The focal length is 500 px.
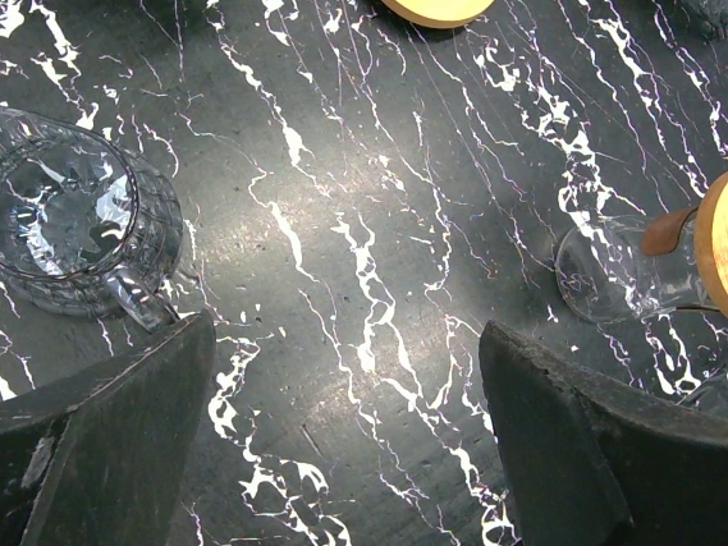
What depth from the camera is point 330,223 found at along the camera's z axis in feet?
1.190

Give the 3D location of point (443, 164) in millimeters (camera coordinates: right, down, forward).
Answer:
(62, -85, 393)

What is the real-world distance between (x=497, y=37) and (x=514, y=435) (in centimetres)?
38.8

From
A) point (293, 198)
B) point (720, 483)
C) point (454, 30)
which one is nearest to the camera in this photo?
point (720, 483)

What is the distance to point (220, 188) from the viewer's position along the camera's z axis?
342mm

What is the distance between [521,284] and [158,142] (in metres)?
0.291

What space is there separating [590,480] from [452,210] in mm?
324

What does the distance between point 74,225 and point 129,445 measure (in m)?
0.268

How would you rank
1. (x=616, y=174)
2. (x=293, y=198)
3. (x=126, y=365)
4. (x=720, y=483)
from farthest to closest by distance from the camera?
(x=616, y=174), (x=293, y=198), (x=126, y=365), (x=720, y=483)

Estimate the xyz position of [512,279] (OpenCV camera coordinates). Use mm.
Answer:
(118, 5, 403)

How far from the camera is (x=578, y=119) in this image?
435mm

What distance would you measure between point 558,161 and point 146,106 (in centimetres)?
32.5

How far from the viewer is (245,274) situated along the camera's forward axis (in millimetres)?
342

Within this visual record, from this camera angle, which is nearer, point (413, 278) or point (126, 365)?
point (126, 365)

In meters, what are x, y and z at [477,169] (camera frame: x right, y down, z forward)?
(0.091, -0.083, 0.402)

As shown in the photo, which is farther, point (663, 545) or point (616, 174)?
point (616, 174)

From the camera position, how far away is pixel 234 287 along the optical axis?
339 mm

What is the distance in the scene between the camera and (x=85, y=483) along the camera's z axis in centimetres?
7.8

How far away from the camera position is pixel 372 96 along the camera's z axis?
38.0cm

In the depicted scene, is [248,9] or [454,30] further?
[454,30]

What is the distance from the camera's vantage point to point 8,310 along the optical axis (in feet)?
0.980

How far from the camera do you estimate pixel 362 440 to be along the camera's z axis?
0.358 metres
